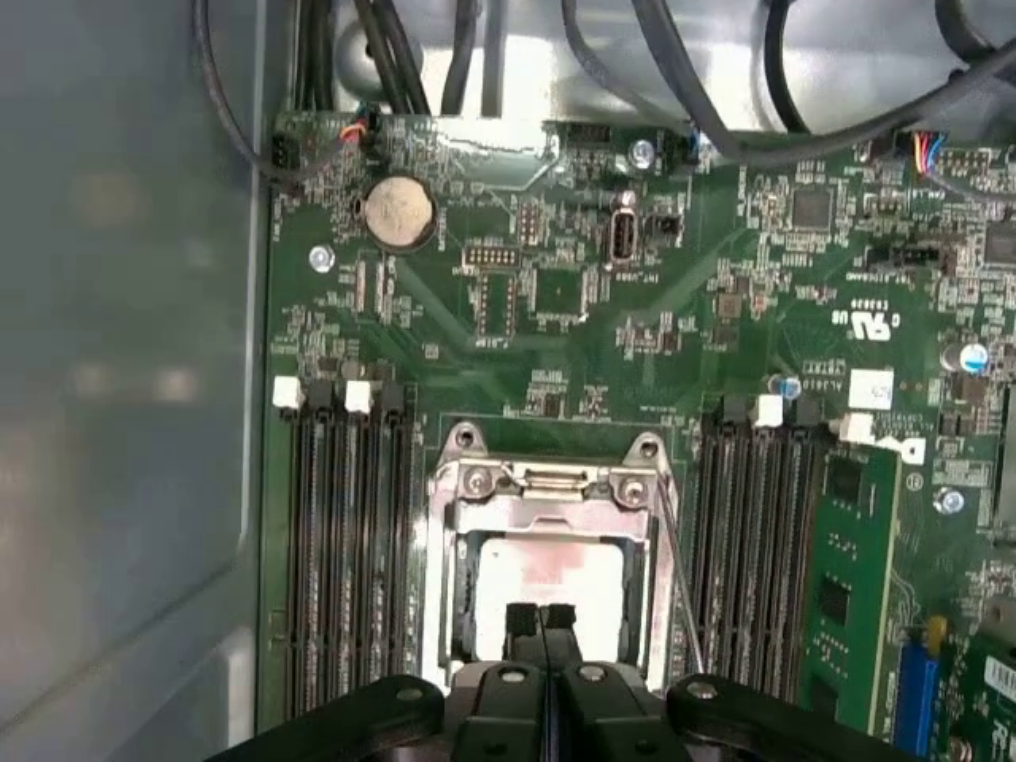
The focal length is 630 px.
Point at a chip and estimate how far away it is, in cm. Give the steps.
Position in the image: (813, 202)
Edges: (812, 188), (812, 229)
Size in the image = 229 − 188 = 41 px
Real size ≈ 1.2 cm
Depth = focal length × real size / size in the image = 630 × 1.2 / 41 = 18.4 cm
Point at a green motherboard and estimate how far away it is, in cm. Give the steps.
Position in the image: (573, 289)
Edges: (266, 419), (1002, 449)
Size in the image = √((1002 − 266)² + (449 − 419)²) = 737 px
Real size ≈ 22.4 cm
Depth = focal length × real size / size in the image = 630 × 22.4 / 737 = 19.1 cm
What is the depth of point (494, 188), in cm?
18.9
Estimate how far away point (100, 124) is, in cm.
11.5
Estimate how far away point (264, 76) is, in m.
0.182
